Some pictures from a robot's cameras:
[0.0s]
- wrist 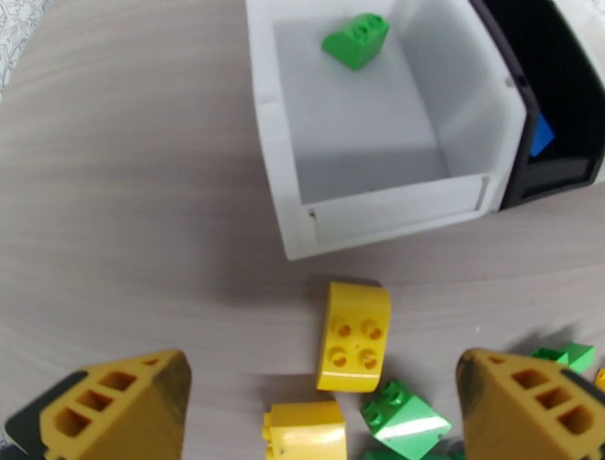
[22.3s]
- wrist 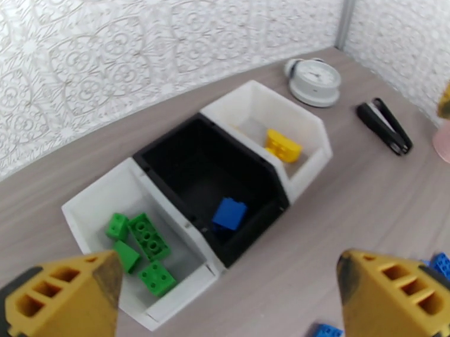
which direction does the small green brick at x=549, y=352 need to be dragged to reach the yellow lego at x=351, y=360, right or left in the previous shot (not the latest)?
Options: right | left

left

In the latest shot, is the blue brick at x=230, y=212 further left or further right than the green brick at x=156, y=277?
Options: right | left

right

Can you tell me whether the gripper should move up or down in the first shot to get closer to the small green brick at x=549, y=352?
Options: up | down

down

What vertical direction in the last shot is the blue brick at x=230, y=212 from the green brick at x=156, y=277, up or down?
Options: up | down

up

